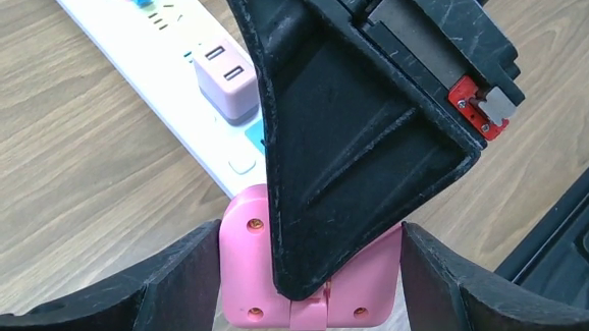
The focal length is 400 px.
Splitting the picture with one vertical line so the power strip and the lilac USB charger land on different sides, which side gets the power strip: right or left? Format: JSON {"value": "left"}
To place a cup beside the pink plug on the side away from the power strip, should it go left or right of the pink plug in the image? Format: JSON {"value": "right"}
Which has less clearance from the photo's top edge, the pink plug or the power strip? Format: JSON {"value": "the power strip"}
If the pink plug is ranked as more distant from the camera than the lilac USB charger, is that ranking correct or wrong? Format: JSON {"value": "wrong"}
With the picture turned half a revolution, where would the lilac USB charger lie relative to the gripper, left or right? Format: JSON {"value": "right"}
